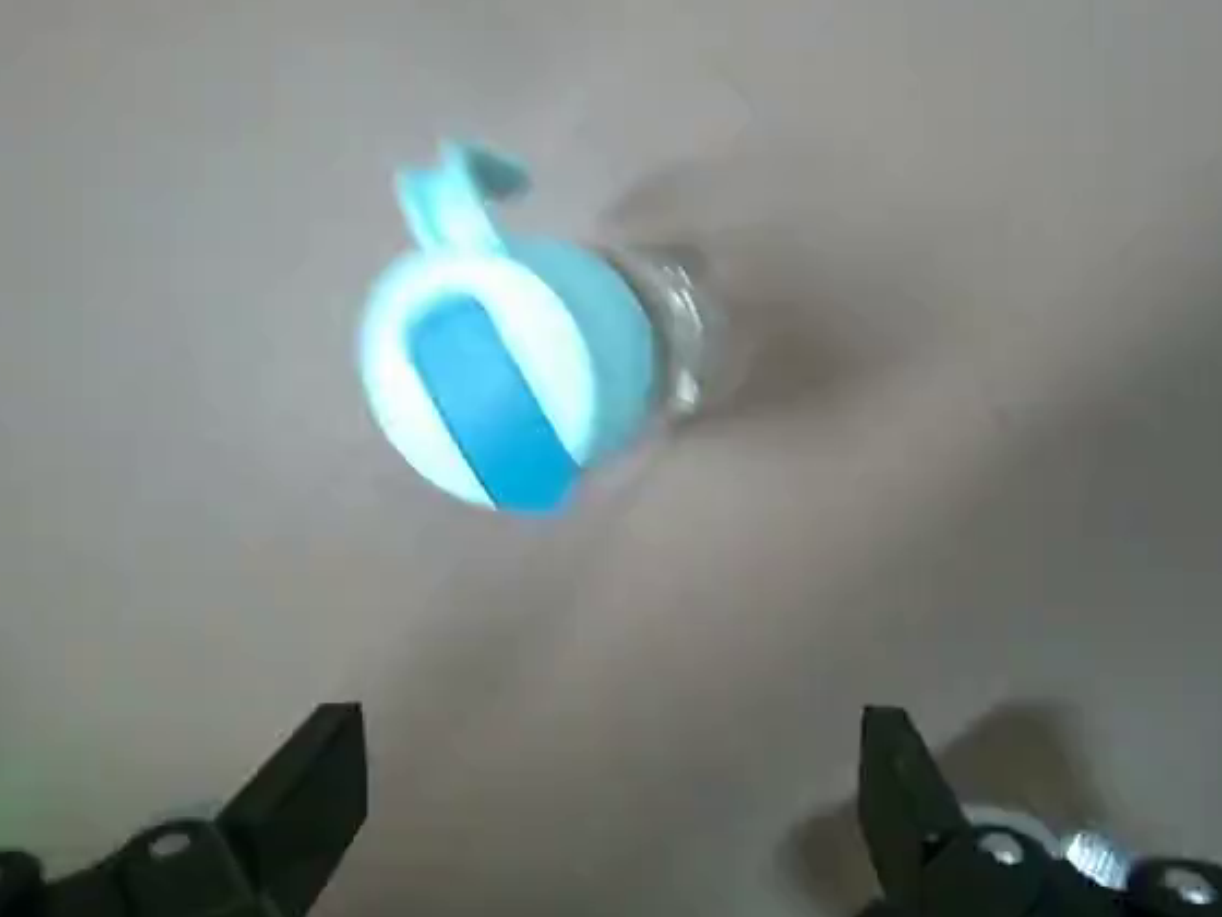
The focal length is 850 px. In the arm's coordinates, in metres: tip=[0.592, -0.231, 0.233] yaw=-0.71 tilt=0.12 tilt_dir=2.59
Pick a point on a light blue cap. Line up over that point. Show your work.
Light blue cap: pixel (507, 346)
Spot straight below the gripper: (713, 481)
Gap right in the image ≈ -0.030 m
Gap up in the image ≈ 0.068 m
Image right, in the arm's axes = (cos(yaw), sin(yaw)) = (cos(-0.71), sin(-0.71)) = (0.758, -0.652)
Image up, in the arm's axes = (-sin(yaw), cos(yaw)) = (0.652, 0.758)
Move = gap right · image right + gap up · image up = -0.030 · (0.758, -0.652) + 0.068 · (0.652, 0.758) = (0.022, 0.071) m
Target = tip + move = (0.592, -0.231) + (0.022, 0.071) = (0.614, -0.160) m
Distance to move = √(0.022² + 0.071²) = 0.074 m
Lined up already (within 0.02 m)? 0.074 ≥ 0.02, so no
